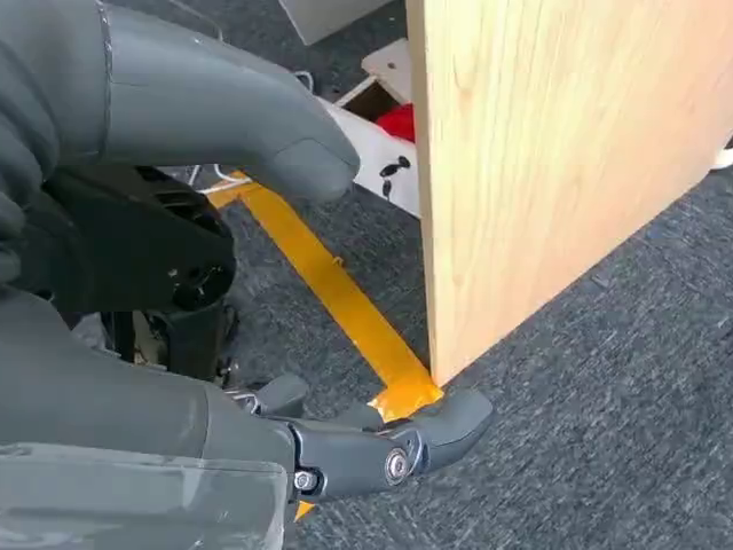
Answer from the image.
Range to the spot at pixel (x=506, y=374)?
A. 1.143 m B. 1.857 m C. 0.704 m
C.
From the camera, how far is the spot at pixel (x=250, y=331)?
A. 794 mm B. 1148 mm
A.
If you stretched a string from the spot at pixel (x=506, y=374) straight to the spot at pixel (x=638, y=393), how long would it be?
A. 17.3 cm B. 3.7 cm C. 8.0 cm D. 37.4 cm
A.
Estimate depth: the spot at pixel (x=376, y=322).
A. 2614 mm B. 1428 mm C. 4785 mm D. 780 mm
D.
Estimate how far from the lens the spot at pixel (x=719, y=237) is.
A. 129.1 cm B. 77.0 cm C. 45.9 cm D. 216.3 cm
B.
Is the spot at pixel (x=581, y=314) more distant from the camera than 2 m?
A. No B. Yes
A.
